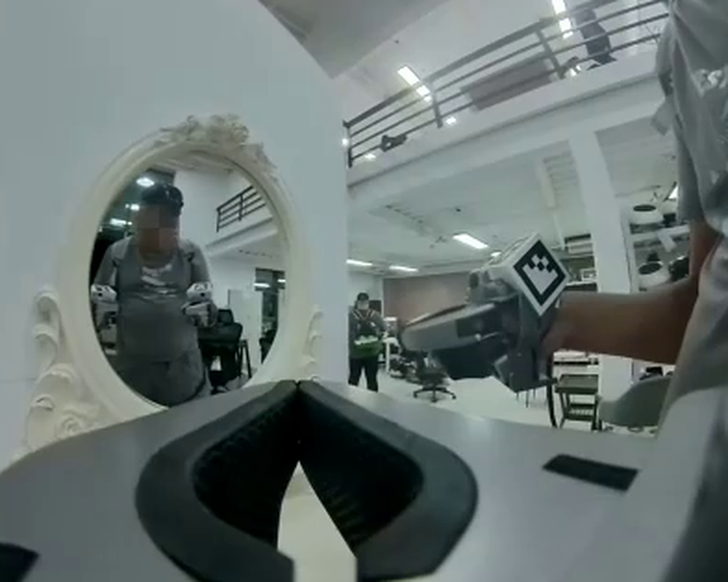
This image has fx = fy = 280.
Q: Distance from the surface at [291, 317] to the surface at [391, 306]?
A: 4592 mm
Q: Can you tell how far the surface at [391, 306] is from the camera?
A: 5218 mm
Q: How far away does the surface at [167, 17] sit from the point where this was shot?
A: 360 mm
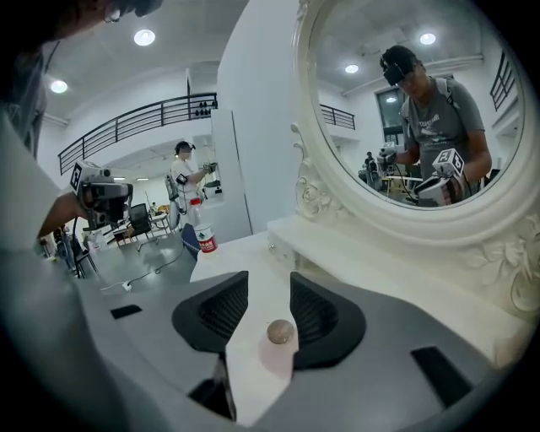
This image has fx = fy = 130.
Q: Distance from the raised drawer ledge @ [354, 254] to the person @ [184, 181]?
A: 1831 mm
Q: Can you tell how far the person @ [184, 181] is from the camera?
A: 1437 mm
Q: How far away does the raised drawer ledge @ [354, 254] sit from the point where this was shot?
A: 231 mm
